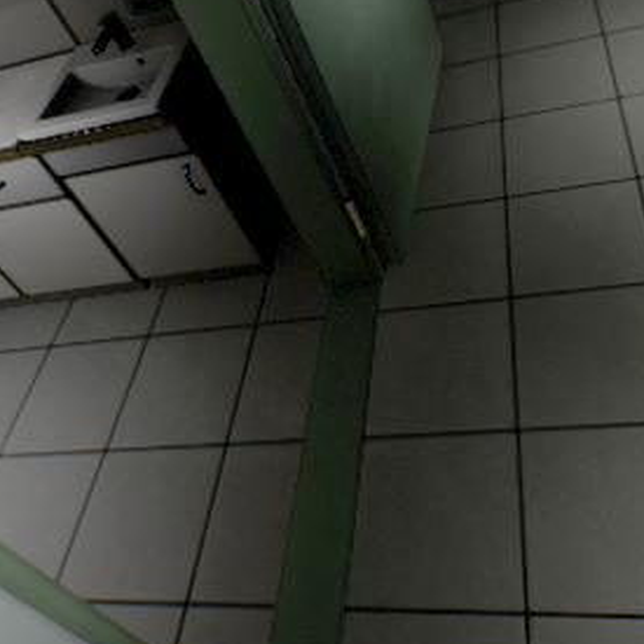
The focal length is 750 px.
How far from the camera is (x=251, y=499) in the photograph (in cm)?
261

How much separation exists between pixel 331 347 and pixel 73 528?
1.06 m

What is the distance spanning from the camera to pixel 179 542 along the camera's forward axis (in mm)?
2618

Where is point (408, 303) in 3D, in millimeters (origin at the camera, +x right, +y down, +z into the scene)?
(324, -90, 2839)

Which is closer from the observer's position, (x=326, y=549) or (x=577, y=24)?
(x=326, y=549)

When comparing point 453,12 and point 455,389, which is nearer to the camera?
point 455,389

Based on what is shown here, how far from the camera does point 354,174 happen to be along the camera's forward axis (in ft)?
8.44

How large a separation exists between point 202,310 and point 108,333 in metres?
0.44

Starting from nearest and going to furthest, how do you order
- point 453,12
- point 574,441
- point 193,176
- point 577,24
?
point 574,441
point 193,176
point 577,24
point 453,12

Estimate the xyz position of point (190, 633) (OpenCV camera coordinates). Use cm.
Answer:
(-38, 86, 243)

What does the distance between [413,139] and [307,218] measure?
75cm

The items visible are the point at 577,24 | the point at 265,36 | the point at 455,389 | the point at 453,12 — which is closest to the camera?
the point at 265,36

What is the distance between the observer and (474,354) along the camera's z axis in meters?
2.61

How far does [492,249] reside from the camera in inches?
112

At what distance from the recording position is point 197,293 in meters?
3.28

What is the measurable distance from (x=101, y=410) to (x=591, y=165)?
2155mm

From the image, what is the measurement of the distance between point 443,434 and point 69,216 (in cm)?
168

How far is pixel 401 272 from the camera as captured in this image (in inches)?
116

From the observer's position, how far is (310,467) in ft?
8.41

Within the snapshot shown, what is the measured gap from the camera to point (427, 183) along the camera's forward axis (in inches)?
125

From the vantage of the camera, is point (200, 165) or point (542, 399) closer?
point (542, 399)

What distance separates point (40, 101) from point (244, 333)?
119 centimetres

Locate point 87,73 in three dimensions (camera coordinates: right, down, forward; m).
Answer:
(-0.92, -0.98, 2.82)
